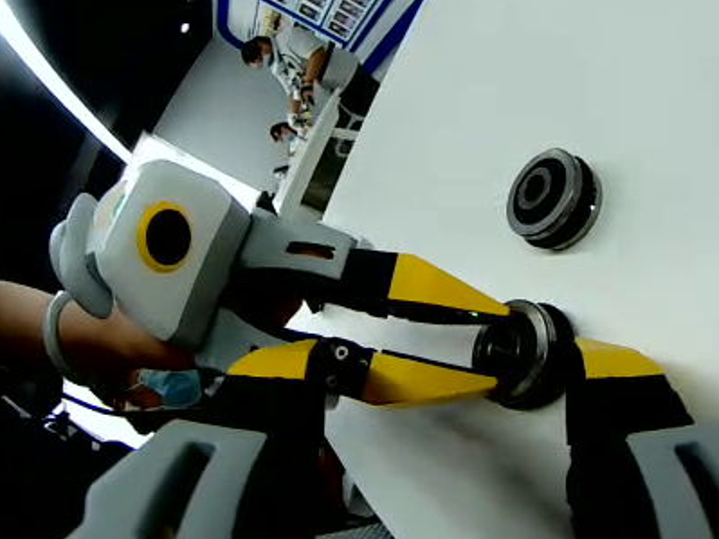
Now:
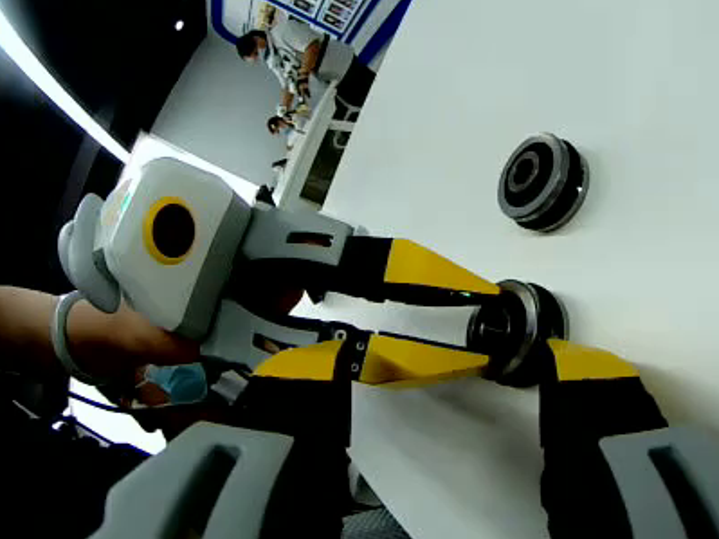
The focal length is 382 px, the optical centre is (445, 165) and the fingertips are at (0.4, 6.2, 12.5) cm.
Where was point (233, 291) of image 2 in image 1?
[229, 300]
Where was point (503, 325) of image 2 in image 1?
[512, 346]
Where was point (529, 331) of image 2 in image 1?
[539, 353]
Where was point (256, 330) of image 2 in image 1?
[253, 342]
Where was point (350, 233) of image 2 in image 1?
[353, 245]
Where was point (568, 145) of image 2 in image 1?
[581, 161]
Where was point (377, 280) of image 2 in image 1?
[381, 296]
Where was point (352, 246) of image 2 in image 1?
[355, 259]
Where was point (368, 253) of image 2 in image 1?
[372, 267]
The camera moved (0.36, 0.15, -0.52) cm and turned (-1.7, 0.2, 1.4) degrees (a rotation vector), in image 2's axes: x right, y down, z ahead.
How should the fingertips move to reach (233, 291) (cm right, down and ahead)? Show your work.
In image 1: (229, 300)
Lens distortion: too large to triangulate
Depth by eye: about 14.8 cm
Right of the camera: about -9.6 cm
Down from the camera: about 5.7 cm
From the fingertips = (right, down, depth) - fingertips = (-9.6, 5.7, 14.8) - (0.4, 6.2, 12.5) = (-10.0, -0.5, 2.3) cm
Between the fingers? no
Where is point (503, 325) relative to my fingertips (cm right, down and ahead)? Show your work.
In image 1: (512, 346)
Lens distortion: too large to triangulate
Depth by eye: about 13.5 cm
Right of the camera: about 2.2 cm
Down from the camera: about 6.0 cm
From the fingertips = (right, down, depth) - fingertips = (2.2, 6.0, 13.5) - (0.4, 6.2, 12.5) = (1.8, -0.2, 1.0) cm
Between the fingers? maybe
